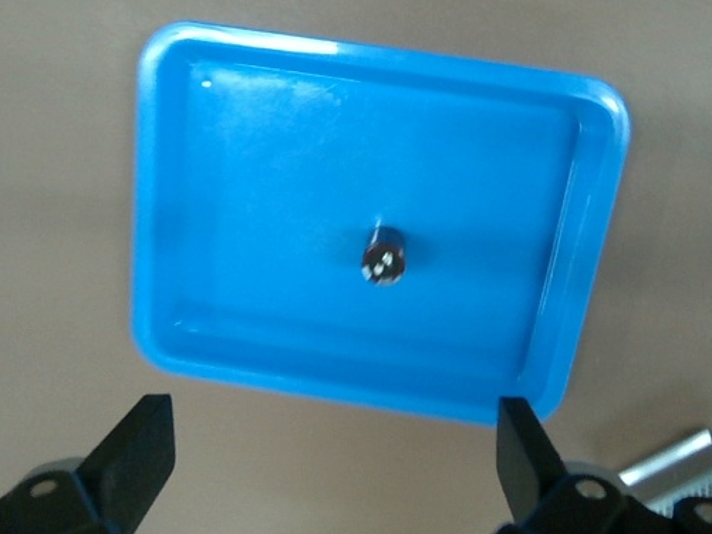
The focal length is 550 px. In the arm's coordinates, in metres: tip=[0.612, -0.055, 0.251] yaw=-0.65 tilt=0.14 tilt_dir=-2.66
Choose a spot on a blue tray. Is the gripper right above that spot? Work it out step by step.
Blue tray: at (284, 145)
Spot straight below the gripper: (374, 237)
Error right in the picture: about -0.066 m
Error up in the picture: about 0.064 m
Picture right, in the arm's axes = (cos(yaw), sin(yaw)) = (cos(-0.65), sin(-0.65)) = (0.796, -0.605)
Picture up, in the arm's axes = (-sin(yaw), cos(yaw)) = (0.605, 0.796)
Move = error right * picture right + error up * picture up = -0.066 * (0.796, -0.605) + 0.064 * (0.605, 0.796) = (-0.014, 0.091) m
Target = tip + move = (0.612, -0.055) + (-0.014, 0.091) = (0.598, 0.036) m
Length of the move = sqrt((-0.014)^2 + 0.091^2) = 0.092 m
Lined up (within 0.02 m)? 0.092 >= 0.02, so no
